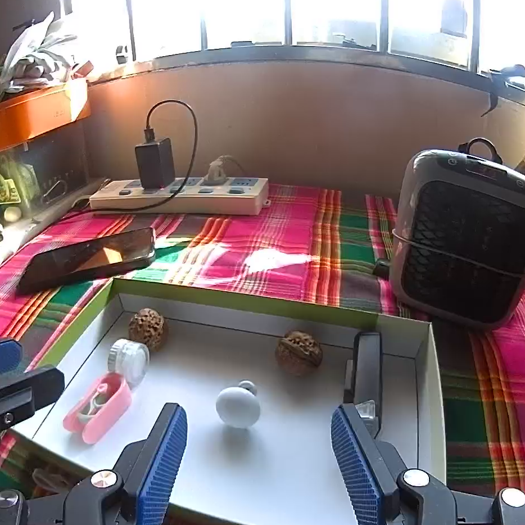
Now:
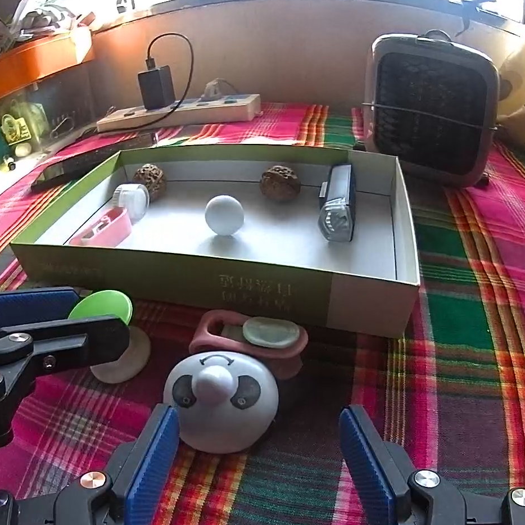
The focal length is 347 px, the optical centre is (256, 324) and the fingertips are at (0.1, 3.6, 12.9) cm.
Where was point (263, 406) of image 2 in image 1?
out of view
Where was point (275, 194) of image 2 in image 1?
[294, 371]
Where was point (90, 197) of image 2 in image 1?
[82, 341]
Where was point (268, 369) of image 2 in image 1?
out of view
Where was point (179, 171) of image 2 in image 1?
[182, 312]
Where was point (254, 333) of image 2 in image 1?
out of view
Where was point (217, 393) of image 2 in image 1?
out of view
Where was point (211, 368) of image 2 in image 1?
out of view
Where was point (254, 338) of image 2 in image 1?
out of view
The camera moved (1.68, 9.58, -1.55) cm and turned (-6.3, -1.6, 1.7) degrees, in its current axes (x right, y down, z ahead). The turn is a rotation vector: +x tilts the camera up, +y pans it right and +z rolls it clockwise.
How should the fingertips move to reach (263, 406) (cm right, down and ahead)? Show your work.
Same point in image 1: out of view, so can't triangulate
Depth ≈ 12.5 cm
Right of the camera = (x - centre x) · depth / focal length = (263 - 256) · 12.5 / 347 = 0.3 cm
Down from the camera = (y - centre y) · depth / focal length = (406 - 324) · 12.5 / 347 = 3.0 cm
From the fingertips = (right, down, depth) - fingertips = (0.3, 3.0, 12.5) - (0.1, 3.6, 12.9) = (0.2, -0.6, -0.4) cm
Would closing now pinch that exact spot? yes
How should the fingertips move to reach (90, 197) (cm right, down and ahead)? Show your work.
Same point in image 1: (82, 341)
Lens distortion: too large to triangulate
Depth ≈ 24.9 cm
Right of the camera ≈ -13.7 cm
Down from the camera ≈ -10.5 cm
From the fingertips = (right, down, depth) - fingertips = (-13.7, -10.5, 24.9) - (0.1, 3.6, 12.9) = (-13.8, -14.1, 12.0) cm
Would closing now pinch that exact spot? no
